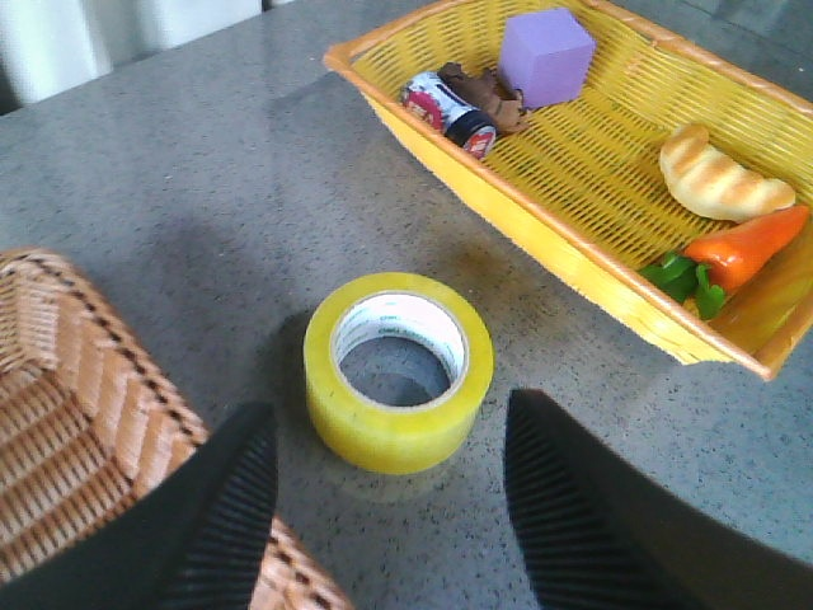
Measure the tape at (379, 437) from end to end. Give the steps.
True span ≈ 12.2 cm
Edge pixels: (398, 273), (398, 473)
Apparent span = 473 − 273 = 200 px
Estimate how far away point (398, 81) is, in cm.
53.7
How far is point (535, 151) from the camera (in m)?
0.537
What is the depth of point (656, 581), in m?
0.065
